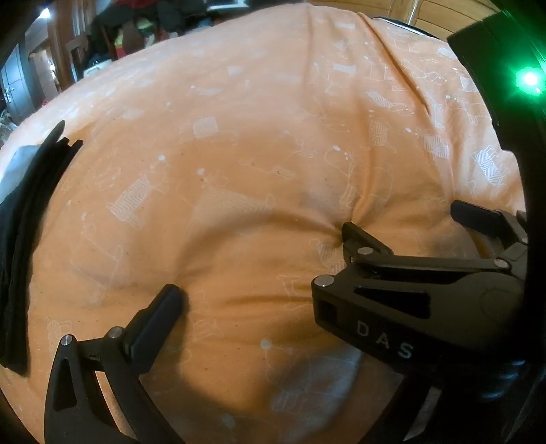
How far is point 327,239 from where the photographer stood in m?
0.104

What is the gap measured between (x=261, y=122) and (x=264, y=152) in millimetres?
24

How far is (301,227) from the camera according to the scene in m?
0.104

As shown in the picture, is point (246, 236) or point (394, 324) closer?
point (394, 324)

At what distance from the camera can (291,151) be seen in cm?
11.4

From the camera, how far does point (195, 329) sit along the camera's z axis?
90 millimetres

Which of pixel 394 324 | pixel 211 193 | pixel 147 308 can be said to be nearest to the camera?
pixel 394 324

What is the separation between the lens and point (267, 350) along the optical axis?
8.5 cm

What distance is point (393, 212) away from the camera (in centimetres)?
10.4

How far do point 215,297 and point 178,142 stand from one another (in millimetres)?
96

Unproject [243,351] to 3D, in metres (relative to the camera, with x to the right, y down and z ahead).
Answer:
(-0.013, 0.058, 0.085)

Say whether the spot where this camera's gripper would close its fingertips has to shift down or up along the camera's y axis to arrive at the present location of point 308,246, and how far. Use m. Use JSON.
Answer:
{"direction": "up", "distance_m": 0.025}

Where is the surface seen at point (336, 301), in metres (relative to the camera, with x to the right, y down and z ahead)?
(0.022, 0.026, 0.066)

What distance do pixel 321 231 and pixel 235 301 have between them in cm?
5.4

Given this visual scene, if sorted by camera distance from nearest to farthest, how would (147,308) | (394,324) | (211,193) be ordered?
(394,324) < (147,308) < (211,193)

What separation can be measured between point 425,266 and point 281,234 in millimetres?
68

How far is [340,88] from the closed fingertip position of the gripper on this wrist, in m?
0.151

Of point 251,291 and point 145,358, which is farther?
point 251,291

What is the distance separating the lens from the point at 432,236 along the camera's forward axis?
9.6cm

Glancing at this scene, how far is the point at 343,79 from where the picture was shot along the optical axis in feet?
0.440

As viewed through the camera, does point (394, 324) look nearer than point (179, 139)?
Yes

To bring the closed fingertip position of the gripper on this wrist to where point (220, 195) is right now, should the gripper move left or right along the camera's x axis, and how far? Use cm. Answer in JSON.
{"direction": "left", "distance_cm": 2.6}

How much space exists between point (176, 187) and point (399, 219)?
0.419ft

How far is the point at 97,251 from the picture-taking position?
100mm

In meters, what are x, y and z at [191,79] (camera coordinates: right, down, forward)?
(-0.069, -0.127, 0.139)

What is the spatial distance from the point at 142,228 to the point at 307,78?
0.158m

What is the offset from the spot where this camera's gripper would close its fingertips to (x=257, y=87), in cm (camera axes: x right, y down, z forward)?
(-1.0, -13.8, 0.1)
